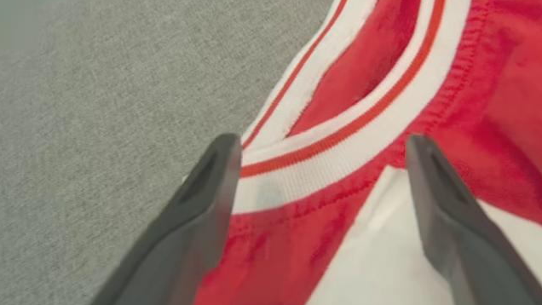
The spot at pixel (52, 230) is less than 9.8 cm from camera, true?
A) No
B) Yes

A

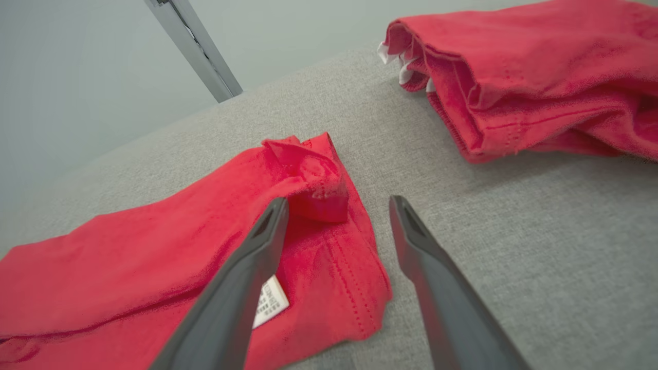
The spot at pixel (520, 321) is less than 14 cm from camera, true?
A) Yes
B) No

A

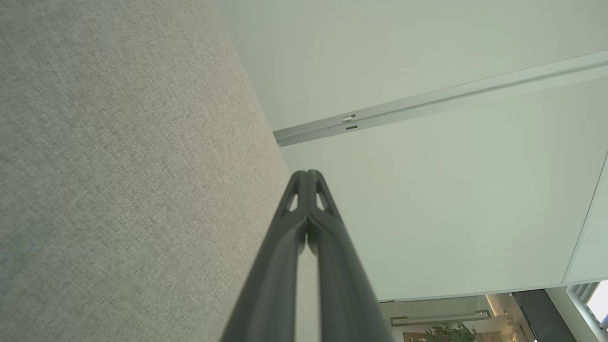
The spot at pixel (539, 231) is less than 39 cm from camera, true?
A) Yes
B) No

B

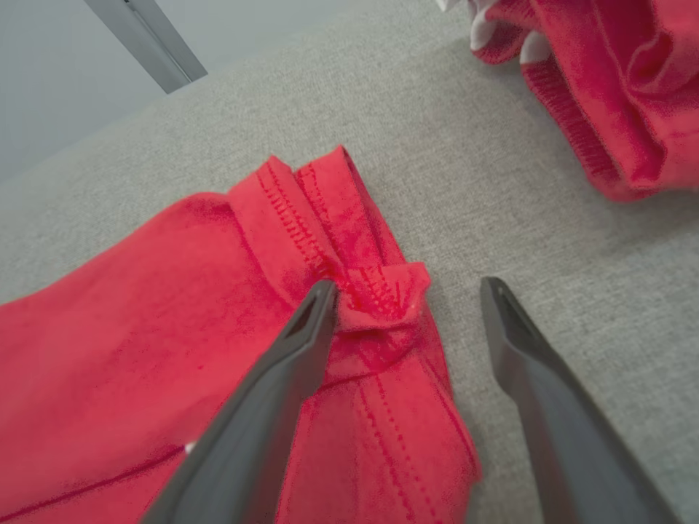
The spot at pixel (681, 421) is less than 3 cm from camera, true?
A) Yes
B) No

B

